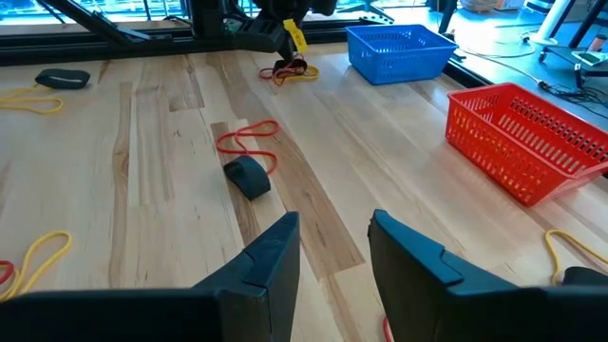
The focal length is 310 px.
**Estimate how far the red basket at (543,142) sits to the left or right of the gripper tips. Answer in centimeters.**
Right 26.6 centimeters.

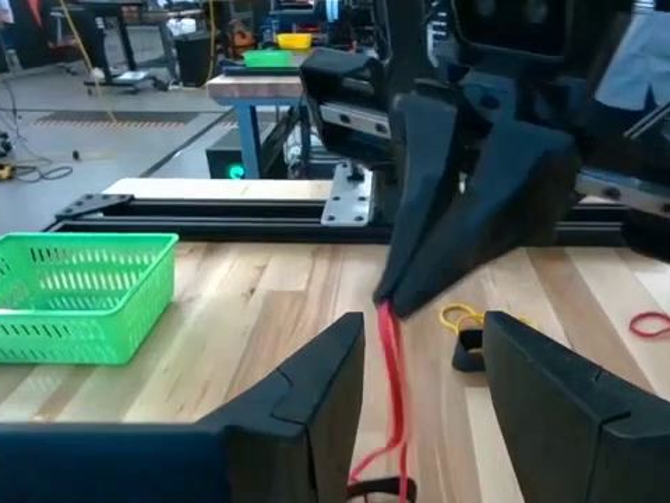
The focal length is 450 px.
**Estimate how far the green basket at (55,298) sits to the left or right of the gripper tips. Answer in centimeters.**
Left 30.8 centimeters.

